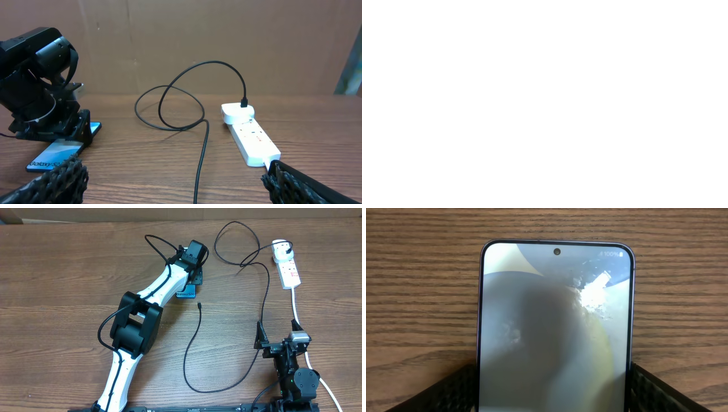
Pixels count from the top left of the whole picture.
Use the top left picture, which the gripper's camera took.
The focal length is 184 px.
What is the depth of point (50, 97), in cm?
30.7
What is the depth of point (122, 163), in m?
0.35
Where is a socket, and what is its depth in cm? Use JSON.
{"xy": [252, 136], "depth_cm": 37.3}
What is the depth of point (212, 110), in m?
0.52
